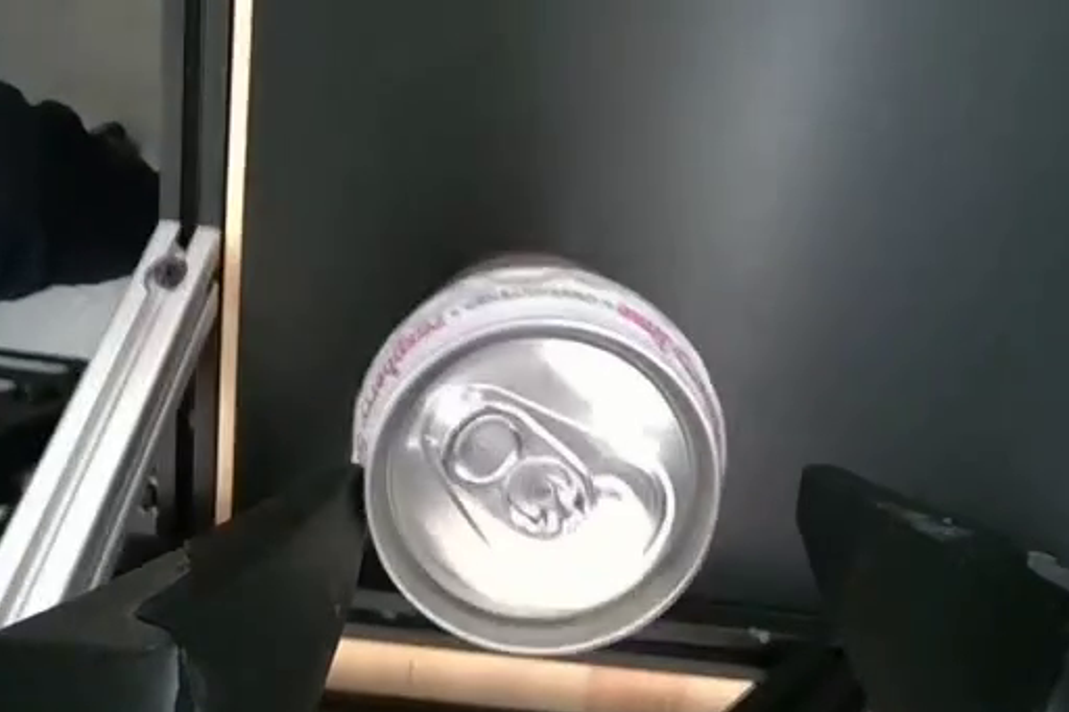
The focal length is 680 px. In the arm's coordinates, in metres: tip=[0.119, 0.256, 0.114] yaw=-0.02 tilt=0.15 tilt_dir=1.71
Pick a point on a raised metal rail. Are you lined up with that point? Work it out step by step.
Raised metal rail: at (94, 460)
Going straight down, the gripper lands at: (582, 493)
Offset right in the picture ≈ -0.132 m
Offset up in the picture ≈ -0.021 m, ignoring height (the point only appears above the landing spot because of the viewpoint)
Picture right, in the arm's axes = (cos(yaw), sin(yaw)) = (cos(-0.02), sin(-0.02)) = (1.000, -0.020)
Picture up, in the arm's axes = (-sin(yaw), cos(yaw)) = (0.020, 1.000)
Move = offset right * picture right + offset up * picture up = -0.132 * (1.000, -0.020) + (-0.021) * (0.020, 1.000) = (-0.132, -0.018) m
New position = tip + move = (0.119, 0.256) + (-0.132, -0.018) = (-0.013, 0.238) m
Distance to move = sqrt((-0.132)^2 + (-0.018)^2) = 0.133 m
Lined up (within 0.02 m)? 0.133 >= 0.02, so no
